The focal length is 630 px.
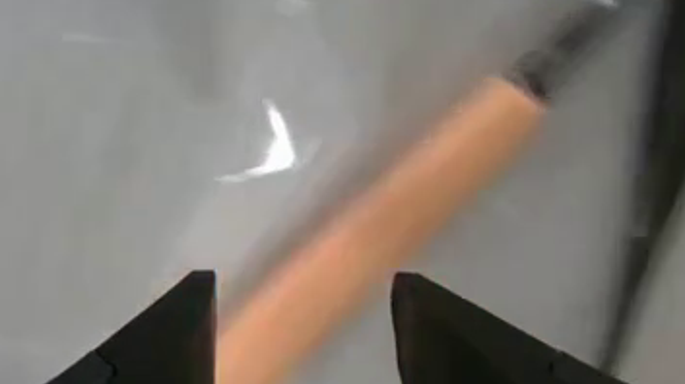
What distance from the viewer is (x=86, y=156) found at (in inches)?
4.80

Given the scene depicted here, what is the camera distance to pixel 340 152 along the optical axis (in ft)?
0.415

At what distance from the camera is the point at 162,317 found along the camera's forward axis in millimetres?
81

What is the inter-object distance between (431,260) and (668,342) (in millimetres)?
73

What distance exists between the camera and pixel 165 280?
0.146m

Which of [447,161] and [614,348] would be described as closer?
[447,161]

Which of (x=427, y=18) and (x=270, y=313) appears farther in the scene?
(x=270, y=313)

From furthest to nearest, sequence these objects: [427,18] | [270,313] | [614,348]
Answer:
1. [614,348]
2. [270,313]
3. [427,18]

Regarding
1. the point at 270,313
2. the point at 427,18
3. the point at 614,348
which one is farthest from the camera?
the point at 614,348

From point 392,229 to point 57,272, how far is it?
0.079 m

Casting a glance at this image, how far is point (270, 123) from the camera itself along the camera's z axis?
0.397 feet

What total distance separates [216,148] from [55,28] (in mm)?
38

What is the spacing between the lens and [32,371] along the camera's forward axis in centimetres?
16.6

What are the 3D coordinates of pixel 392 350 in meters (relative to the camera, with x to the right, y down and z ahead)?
(0.013, 0.042, 0.169)

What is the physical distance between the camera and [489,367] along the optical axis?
7.5 centimetres

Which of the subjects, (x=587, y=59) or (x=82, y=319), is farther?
(x=82, y=319)

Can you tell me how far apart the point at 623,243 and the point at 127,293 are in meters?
0.116

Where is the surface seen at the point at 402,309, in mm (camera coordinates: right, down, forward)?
(9, 18, 101)

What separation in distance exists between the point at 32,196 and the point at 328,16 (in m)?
0.074

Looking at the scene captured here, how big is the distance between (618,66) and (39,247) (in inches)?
4.90

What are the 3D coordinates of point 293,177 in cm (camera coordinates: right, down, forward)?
(-1.0, -0.3, 13.0)

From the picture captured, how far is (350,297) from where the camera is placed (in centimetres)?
14.4

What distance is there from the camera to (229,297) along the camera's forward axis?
14.8 centimetres
